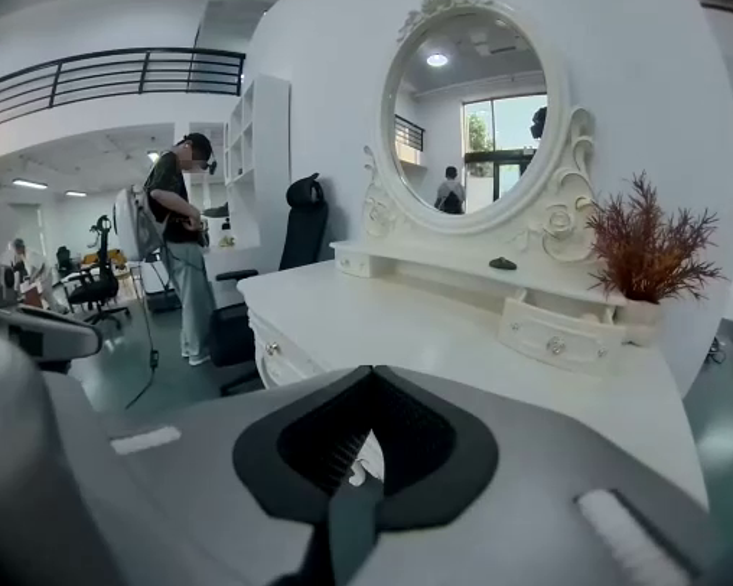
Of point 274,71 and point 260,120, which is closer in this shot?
point 260,120

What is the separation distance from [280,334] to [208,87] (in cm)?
401.2

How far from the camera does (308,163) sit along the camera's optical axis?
1.087 metres

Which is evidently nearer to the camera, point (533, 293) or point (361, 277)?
point (533, 293)

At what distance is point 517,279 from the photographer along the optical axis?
1.073 ft

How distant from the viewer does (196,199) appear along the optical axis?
2.334m

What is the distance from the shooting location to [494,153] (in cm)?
39.8

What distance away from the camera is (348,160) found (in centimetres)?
81.1

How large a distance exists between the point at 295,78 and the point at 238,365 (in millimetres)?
1944

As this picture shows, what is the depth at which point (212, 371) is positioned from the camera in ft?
4.236

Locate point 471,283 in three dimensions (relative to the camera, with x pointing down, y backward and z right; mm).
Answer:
(-19, -505, 258)

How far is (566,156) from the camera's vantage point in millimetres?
268

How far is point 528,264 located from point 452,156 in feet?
1.105

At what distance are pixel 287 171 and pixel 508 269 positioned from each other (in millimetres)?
1429

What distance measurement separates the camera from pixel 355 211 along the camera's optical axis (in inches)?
34.07

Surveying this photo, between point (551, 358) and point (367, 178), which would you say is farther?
point (367, 178)

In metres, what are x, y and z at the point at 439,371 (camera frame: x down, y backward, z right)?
(0.107, -0.279, 0.095)
